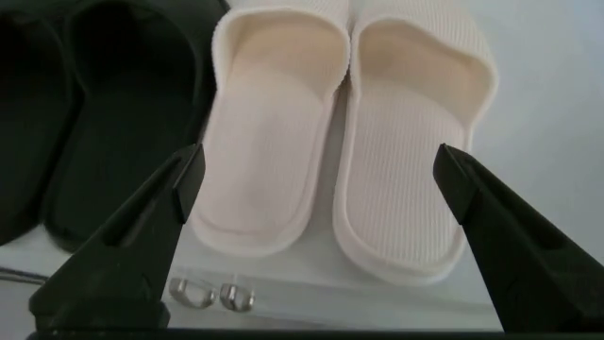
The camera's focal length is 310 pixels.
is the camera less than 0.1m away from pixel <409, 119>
No

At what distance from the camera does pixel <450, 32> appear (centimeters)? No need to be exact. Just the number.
20

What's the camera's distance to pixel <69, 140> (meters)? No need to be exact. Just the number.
0.23

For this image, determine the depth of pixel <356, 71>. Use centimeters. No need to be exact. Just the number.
21

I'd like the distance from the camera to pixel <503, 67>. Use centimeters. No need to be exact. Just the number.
25

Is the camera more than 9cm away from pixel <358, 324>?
Yes

